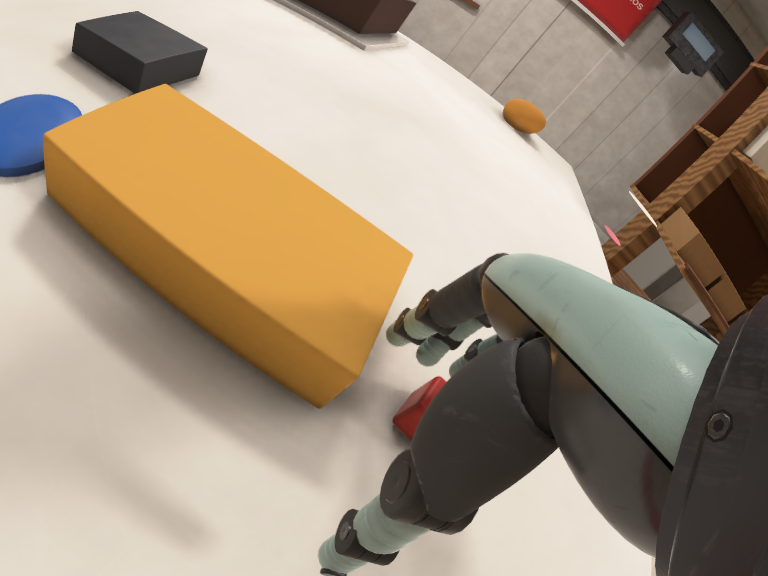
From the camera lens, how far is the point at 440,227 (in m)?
0.396

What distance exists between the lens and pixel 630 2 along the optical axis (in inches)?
91.23

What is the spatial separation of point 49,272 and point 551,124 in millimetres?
4185

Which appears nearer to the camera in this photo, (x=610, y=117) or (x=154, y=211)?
(x=154, y=211)

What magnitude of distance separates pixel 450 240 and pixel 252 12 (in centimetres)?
56.9

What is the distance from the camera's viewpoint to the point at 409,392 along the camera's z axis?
24.8 cm

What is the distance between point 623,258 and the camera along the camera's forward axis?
1.214 metres

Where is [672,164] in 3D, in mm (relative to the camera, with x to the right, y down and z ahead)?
(1191, -510, 1201)

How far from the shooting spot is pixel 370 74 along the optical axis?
60.0cm

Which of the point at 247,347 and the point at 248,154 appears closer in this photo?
the point at 247,347

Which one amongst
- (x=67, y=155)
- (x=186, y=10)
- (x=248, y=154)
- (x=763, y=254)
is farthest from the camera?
(x=763, y=254)

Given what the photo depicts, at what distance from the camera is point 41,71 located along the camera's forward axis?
0.216 metres

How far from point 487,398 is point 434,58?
1.220 meters

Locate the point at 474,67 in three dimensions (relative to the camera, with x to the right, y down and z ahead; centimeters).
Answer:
(92.0, -224.1, 335.5)

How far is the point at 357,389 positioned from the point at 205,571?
0.452 feet

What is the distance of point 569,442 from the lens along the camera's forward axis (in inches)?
2.22

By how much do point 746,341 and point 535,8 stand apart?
410.2 centimetres

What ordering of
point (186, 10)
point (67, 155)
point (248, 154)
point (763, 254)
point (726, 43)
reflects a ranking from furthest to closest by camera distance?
point (726, 43) > point (763, 254) > point (186, 10) > point (248, 154) > point (67, 155)

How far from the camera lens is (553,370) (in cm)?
6.7

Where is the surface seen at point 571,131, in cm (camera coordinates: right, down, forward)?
(196.1, -163.7, 342.6)

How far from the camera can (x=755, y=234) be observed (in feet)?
3.873

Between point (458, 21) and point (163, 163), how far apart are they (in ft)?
13.083

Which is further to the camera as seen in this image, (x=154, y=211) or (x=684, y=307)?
(x=684, y=307)
